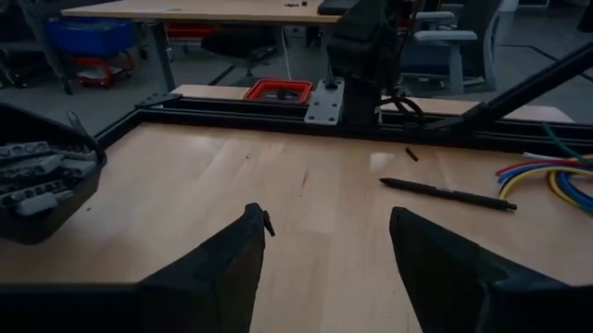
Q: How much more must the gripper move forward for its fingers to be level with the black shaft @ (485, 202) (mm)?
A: Approx. 200 mm.
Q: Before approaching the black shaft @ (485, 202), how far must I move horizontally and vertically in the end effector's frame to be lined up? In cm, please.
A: 19.5 cm to the right; 9.1 cm down.
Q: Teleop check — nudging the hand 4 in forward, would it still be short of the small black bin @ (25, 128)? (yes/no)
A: Yes.
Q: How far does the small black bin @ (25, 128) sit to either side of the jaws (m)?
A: 0.261 m to the left.
